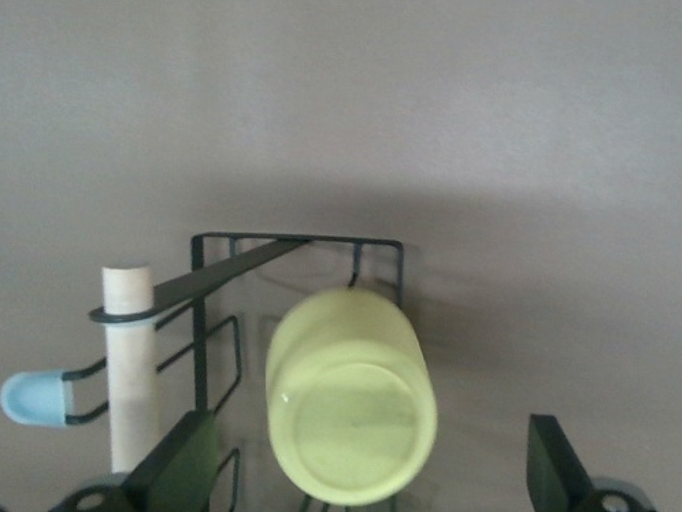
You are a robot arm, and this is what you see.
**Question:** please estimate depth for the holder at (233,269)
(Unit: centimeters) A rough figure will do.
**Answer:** About 23cm.

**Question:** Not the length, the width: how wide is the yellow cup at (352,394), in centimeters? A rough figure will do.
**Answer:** About 6cm.

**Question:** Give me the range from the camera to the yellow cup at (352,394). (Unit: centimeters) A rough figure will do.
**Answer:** About 19cm.

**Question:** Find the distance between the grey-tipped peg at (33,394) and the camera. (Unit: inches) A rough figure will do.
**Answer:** About 7in.

